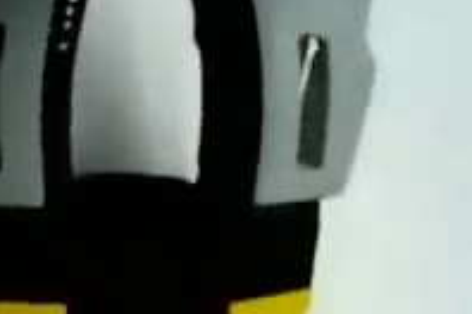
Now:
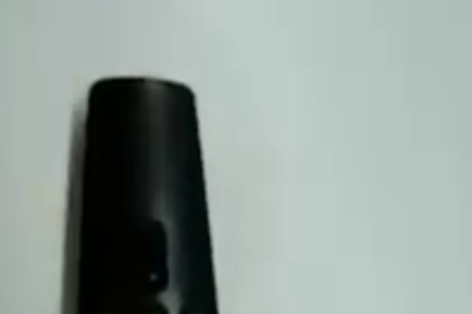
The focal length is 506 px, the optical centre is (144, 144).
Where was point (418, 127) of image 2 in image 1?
out of view
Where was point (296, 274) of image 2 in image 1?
out of view
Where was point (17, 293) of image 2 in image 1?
out of view
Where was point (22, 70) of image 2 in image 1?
[178, 117]
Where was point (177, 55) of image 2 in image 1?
hidden
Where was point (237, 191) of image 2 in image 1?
[394, 280]
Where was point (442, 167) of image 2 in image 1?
out of view
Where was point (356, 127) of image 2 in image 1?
out of view
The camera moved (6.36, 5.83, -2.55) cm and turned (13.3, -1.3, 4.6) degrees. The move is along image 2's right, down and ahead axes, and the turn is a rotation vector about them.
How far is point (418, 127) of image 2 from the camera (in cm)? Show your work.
In image 1: out of view, so can't triangulate
Estimated depth: about 18.4 cm
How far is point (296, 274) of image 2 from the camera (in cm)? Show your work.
In image 1: out of view, so can't triangulate
Estimated depth: about 14.6 cm
